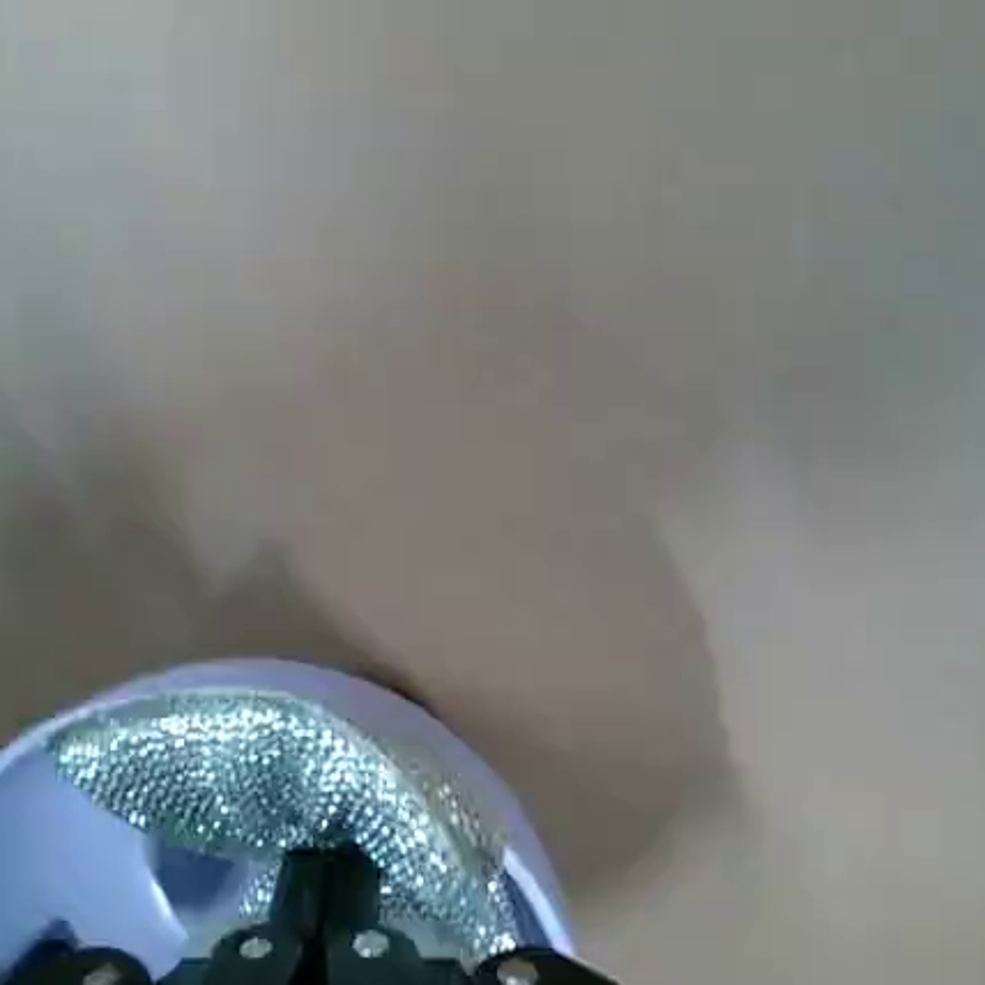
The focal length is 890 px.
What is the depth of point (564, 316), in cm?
17.1
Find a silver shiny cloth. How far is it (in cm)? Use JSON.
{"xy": [245, 776], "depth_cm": 15.4}
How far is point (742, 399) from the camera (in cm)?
16.9
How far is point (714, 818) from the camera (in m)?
0.206
